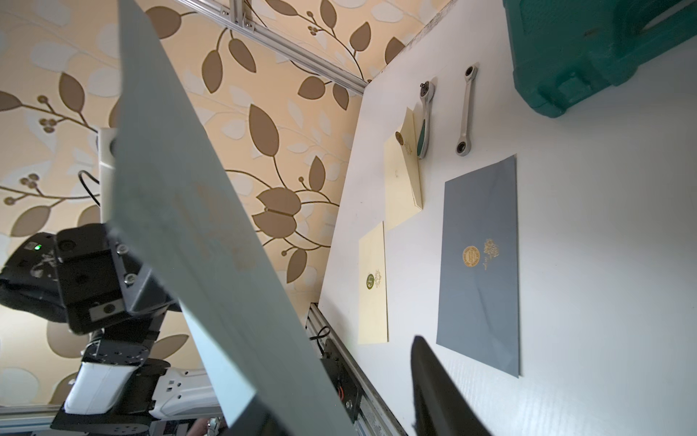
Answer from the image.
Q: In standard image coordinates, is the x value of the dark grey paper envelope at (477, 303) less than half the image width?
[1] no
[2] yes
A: [1] no
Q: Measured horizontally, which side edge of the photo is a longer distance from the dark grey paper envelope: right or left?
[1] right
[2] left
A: [2] left
